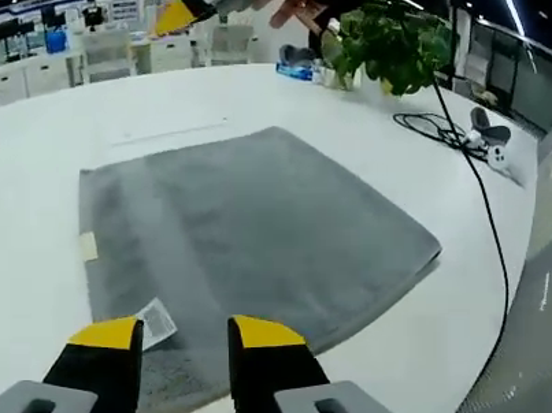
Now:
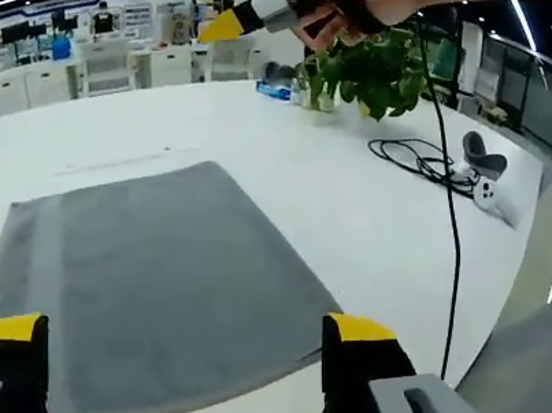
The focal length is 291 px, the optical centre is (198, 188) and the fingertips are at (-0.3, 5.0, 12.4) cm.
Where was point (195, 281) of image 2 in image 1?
[316, 222]
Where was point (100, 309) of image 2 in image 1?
[241, 256]
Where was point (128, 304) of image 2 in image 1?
[265, 247]
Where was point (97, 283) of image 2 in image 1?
[223, 234]
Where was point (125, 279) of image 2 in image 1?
[252, 226]
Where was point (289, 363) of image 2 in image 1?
[410, 278]
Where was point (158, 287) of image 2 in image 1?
[286, 230]
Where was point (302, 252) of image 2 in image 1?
[389, 198]
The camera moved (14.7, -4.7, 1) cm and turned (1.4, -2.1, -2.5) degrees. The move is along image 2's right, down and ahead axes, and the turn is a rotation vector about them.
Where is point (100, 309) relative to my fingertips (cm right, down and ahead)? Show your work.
In image 1: (241, 256)
Lens distortion: too large to triangulate
Estimated depth ~ 26.3 cm
Right of the camera ~ -9.8 cm
Down from the camera ~ 12.2 cm
From the fingertips = (right, down, depth) - fingertips = (-9.8, 12.2, 26.3) - (-0.3, 5.0, 12.4) = (-9.5, 7.2, 13.9) cm
Between the fingers? no
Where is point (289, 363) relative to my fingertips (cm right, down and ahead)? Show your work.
In image 1: (410, 278)
Lens distortion: too large to triangulate
Estimated depth ~ 21.1 cm
Right of the camera ~ 8.0 cm
Down from the camera ~ 15.2 cm
From the fingertips = (right, down, depth) - fingertips = (8.0, 15.2, 21.1) - (-0.3, 5.0, 12.4) = (8.3, 10.2, 8.7) cm
Between the fingers? no
